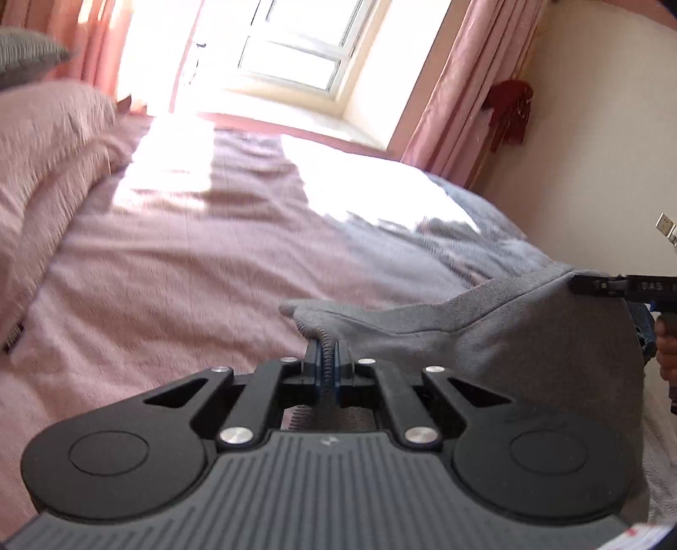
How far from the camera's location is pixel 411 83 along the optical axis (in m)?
1.48

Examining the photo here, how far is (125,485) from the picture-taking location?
0.04 metres

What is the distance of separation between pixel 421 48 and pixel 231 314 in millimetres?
1786

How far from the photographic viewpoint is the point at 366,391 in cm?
9.7

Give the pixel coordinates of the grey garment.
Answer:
(507, 338)

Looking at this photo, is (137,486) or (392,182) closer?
(137,486)

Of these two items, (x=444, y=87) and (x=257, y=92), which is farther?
(x=257, y=92)

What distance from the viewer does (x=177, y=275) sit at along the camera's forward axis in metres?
0.31

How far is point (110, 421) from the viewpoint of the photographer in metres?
0.06

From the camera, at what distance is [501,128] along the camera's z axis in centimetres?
157.0

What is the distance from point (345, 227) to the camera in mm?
543

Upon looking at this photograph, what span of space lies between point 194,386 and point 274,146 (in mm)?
751

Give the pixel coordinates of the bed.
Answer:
(190, 262)

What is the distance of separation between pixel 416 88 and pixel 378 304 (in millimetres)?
1530

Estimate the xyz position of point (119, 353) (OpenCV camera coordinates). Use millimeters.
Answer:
(-179, 69, 221)

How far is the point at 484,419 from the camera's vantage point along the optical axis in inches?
2.50

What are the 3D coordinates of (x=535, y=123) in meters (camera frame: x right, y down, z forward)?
(1.309, -0.948, 1.538)

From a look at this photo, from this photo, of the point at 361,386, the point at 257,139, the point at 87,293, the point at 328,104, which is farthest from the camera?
the point at 328,104

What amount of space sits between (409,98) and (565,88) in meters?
1.06
